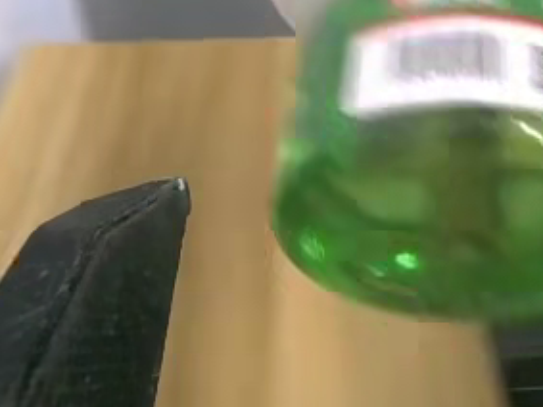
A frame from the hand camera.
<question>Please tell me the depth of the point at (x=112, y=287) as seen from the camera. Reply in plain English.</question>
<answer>8.0 centimeters.</answer>
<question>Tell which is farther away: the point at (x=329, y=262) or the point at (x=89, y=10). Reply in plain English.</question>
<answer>My answer is the point at (x=89, y=10).</answer>
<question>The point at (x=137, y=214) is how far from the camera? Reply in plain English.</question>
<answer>Estimated at 8.9 centimeters.</answer>
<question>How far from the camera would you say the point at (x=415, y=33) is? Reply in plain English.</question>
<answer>Approximately 8.3 centimeters.</answer>
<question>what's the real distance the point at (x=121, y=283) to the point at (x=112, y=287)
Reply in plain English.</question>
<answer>approx 0.2 centimeters</answer>
